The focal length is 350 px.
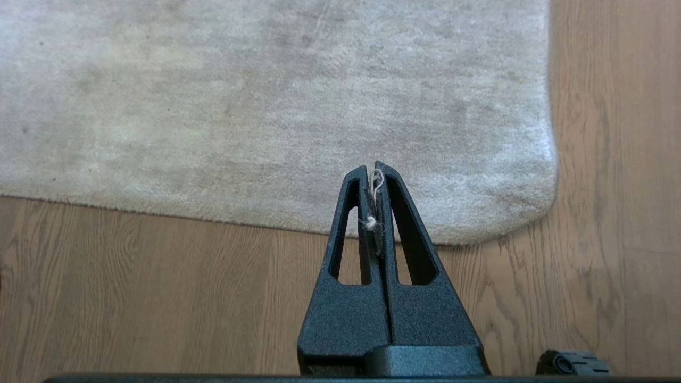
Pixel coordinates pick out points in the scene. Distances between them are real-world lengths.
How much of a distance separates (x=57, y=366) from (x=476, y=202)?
818 millimetres

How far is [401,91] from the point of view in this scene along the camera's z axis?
2.242ft

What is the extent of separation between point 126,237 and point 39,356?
266mm

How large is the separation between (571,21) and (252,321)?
34.28 inches

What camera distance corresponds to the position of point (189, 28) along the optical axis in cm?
72.9

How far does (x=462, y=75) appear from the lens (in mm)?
684

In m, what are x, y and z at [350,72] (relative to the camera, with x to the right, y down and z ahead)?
(0.020, -0.249, 0.695)

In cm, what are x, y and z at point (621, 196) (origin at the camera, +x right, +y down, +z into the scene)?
(51.9, 0.0, 63.4)

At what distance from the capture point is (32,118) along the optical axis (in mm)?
705

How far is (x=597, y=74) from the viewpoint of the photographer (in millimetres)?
681

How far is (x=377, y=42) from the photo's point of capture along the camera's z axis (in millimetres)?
705

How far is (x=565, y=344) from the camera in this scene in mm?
591

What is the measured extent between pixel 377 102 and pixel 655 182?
1.766 feet

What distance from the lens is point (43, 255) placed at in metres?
0.669

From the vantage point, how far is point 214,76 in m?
0.707

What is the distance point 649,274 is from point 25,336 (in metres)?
1.150

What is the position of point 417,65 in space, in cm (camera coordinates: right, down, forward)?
(15.3, -26.2, 69.2)

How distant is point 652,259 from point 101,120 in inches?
42.48
